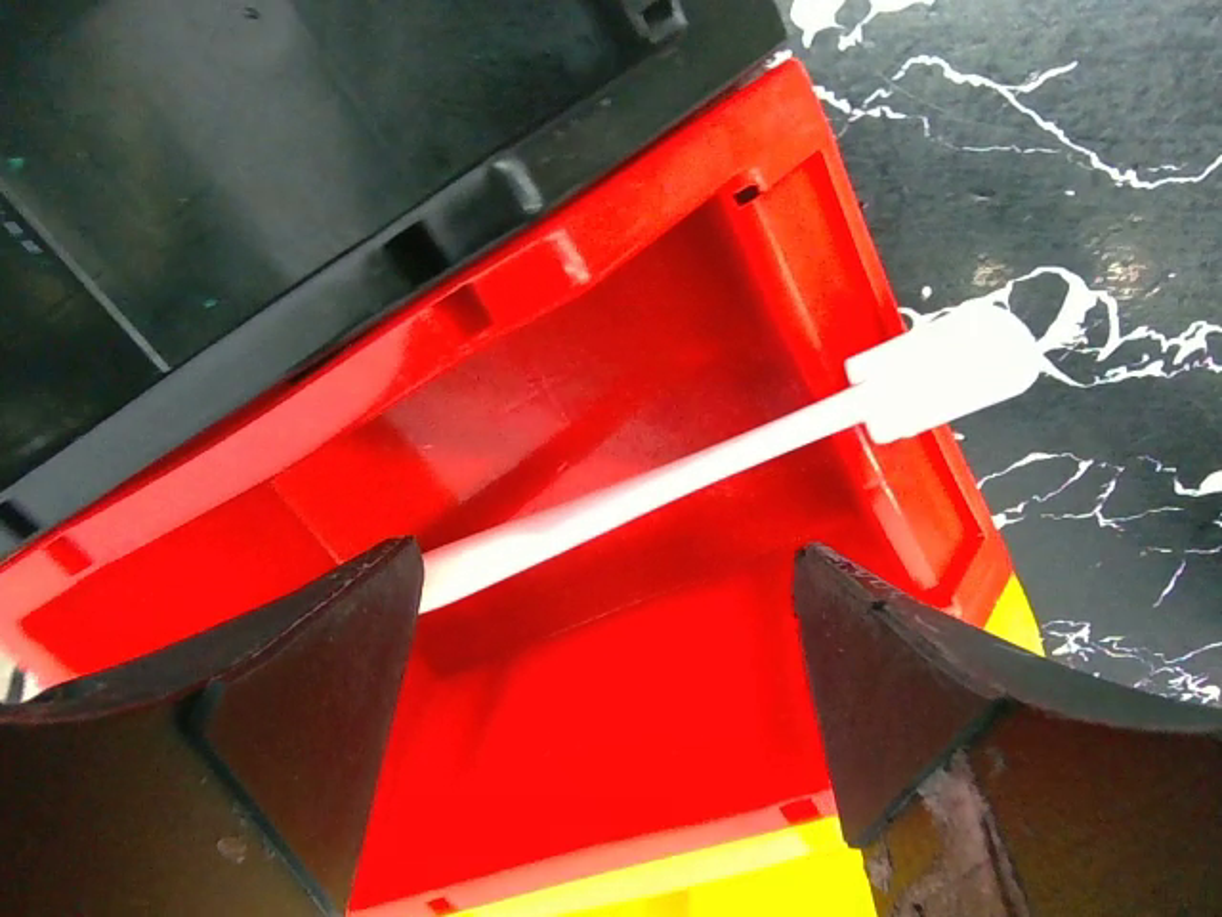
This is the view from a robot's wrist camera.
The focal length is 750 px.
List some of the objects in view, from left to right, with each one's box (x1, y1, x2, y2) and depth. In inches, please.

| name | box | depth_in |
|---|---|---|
| red plastic bin | [0, 63, 1010, 915] | 7.4 |
| black plastic bin | [0, 0, 785, 558] | 6.8 |
| white plastic spatula | [420, 304, 1043, 613] | 4.8 |

